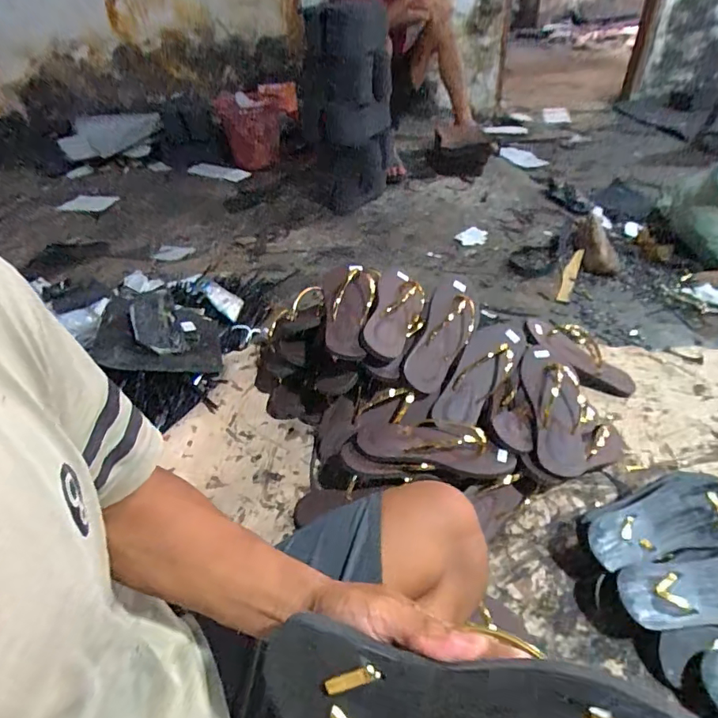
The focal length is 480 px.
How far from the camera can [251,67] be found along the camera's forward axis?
7.375 feet

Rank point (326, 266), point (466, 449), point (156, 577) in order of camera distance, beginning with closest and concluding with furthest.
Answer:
1. point (156, 577)
2. point (466, 449)
3. point (326, 266)

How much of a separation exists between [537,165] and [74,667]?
220.2 cm

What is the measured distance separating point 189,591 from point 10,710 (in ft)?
0.514

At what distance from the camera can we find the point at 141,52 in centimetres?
221.5

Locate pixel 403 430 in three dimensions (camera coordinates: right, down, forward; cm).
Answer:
(7.1, 11.4, 75.9)

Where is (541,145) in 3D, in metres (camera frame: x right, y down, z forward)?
(0.847, -0.990, 2.222)

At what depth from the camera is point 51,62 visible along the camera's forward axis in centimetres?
211.8

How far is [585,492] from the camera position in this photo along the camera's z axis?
2.451 ft

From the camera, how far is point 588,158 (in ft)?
6.718

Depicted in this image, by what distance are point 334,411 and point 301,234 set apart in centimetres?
84.1

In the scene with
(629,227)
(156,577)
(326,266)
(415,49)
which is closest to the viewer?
(156,577)

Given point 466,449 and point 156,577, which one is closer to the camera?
point 156,577

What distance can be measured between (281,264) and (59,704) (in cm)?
121.1

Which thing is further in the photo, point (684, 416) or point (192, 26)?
point (192, 26)

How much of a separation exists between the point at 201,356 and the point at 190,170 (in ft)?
4.566

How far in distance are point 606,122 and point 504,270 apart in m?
1.526

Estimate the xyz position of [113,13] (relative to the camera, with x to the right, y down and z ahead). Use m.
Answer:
(-1.143, -1.610, 2.227)

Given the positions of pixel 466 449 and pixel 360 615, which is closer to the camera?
pixel 360 615

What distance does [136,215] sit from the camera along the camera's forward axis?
168.4 cm

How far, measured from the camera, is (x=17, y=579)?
0.695 ft

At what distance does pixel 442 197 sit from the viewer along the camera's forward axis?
5.517ft

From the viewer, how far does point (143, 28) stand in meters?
2.219
